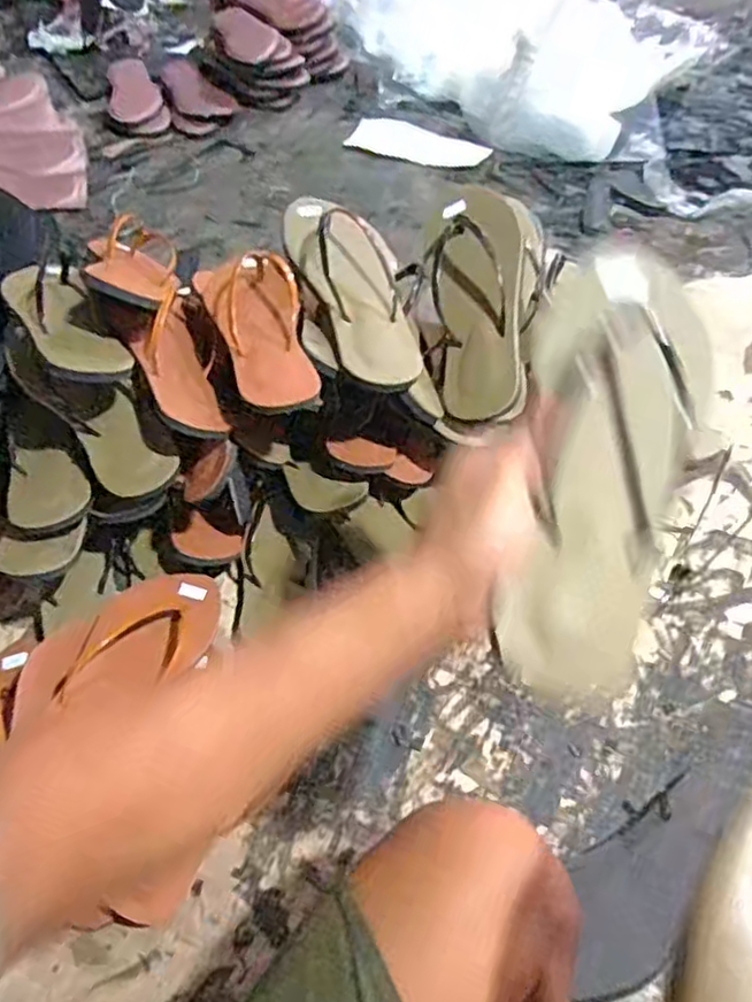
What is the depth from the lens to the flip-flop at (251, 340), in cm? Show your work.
Opposite edges: (234, 258), (294, 411)
Actual span across the line of sight ≈ 15.1 cm
Span in pixels = sqrt((294 - 234)^2 + (411 - 258)^2) = 164 px
Focal length ≈ 760 px
Depth = focal length * actual span / span in pixels = 760 * 15.1 / 164 = 70.0 cm
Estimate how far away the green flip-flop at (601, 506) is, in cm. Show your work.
Opposite edges: (639, 250), (572, 703)
Actual span across the line of sight ≈ 23.1 cm
Span in pixels = sqrt((639 - 572)^2 + (703 - 250)^2) = 458 px
Depth = focal length * actual span / span in pixels = 760 * 23.1 / 458 = 38.3 cm
